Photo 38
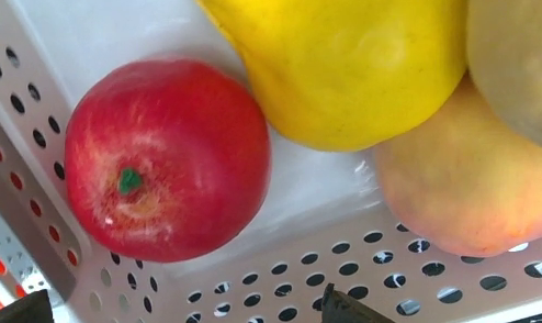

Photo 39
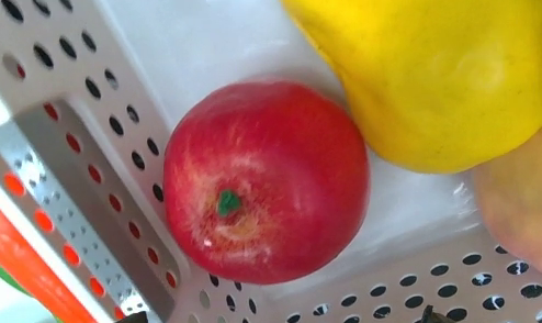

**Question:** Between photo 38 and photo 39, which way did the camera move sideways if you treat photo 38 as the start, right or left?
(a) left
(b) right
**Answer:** a

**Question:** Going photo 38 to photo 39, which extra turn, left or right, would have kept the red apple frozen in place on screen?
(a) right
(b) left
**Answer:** a

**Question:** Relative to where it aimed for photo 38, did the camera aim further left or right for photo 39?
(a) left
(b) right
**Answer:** a

